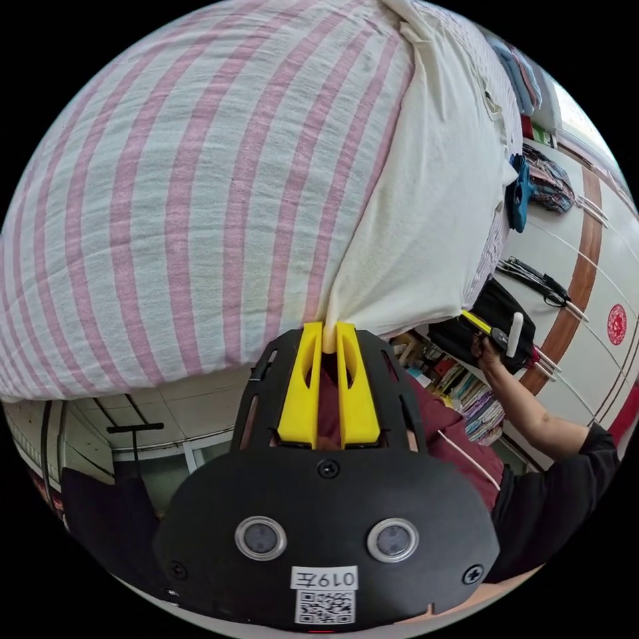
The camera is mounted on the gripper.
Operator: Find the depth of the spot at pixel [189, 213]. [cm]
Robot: 10.2
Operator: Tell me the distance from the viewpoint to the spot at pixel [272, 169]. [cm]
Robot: 12.0
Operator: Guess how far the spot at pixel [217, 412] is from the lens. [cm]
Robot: 121.7
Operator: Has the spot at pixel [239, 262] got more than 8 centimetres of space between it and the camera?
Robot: yep
